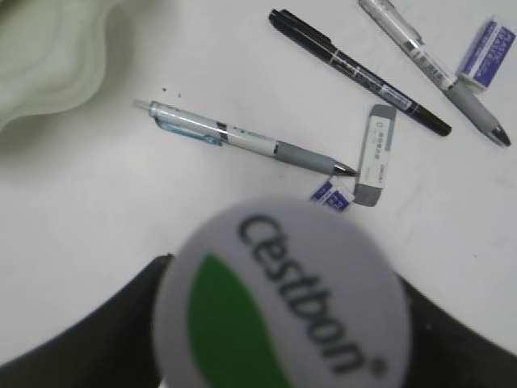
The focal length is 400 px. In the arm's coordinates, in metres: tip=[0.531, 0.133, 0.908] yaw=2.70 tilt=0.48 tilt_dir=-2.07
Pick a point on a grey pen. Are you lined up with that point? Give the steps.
Grey pen: pixel (174, 120)
Where the gripper would land: (256, 257)
Error right in the picture: about -0.053 m
Error up in the picture: about 0.086 m
Picture right, in the arm's axes = (cos(yaw), sin(yaw)) = (cos(2.70), sin(2.70)) = (-0.904, 0.427)
Picture up, in the arm's axes = (-sin(yaw), cos(yaw)) = (-0.427, -0.904)
Move = error right * picture right + error up * picture up = -0.053 * (-0.904, 0.427) + 0.086 * (-0.427, -0.904) = (0.011, -0.100) m
Target = tip + move = (0.531, 0.133) + (0.011, -0.100) = (0.542, 0.033) m
Length of the move = sqrt(0.011^2 + (-0.100)^2) = 0.101 m
Lined up (within 0.02 m)? 0.101 >= 0.02, so no
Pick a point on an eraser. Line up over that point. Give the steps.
Eraser: pixel (490, 46)
Where the gripper would land: (256, 257)
Error right in the picture: about 0.151 m
Error up in the picture: about 0.138 m
Picture right, in the arm's axes = (cos(yaw), sin(yaw)) = (cos(2.70), sin(2.70)) = (-0.904, 0.427)
Picture up, in the arm's axes = (-sin(yaw), cos(yaw)) = (-0.427, -0.904)
Move = error right * picture right + error up * picture up = 0.151 * (-0.904, 0.427) + 0.138 * (-0.427, -0.904) = (-0.195, -0.060) m
Target = tip + move = (0.531, 0.133) + (-0.195, -0.060) = (0.336, 0.073) m
Length of the move = sqrt((-0.195)^2 + (-0.060)^2) = 0.204 m
Lined up before moving (within 0.02 m)? 0.204 >= 0.02, so no
